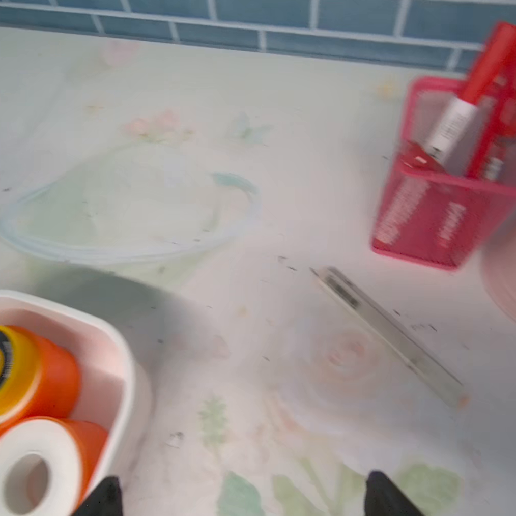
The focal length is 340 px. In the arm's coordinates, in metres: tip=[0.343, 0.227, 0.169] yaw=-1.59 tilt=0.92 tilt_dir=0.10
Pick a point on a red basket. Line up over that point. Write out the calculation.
Red basket: at (440, 211)
Going straight down, the gripper lands at: (271, 476)
Gap right in the picture ~ 0.127 m
Gap up in the picture ~ 0.154 m
Picture right, in the arm's axes = (cos(yaw), sin(yaw)) = (cos(-1.59), sin(-1.59)) = (-0.019, -1.000)
Picture up, in the arm's axes = (-sin(yaw), cos(yaw)) = (1.000, -0.019)
Move = gap right * picture right + gap up * picture up = 0.127 * (-0.019, -1.000) + 0.154 * (1.000, -0.019) = (0.152, -0.130) m
New position = tip + move = (0.343, 0.227) + (0.152, -0.130) = (0.495, 0.097) m
Length of the move = sqrt(0.152**2 + (-0.130)**2) = 0.200 m
Lined up already (within 0.02 m)? 0.200 >= 0.02, so no
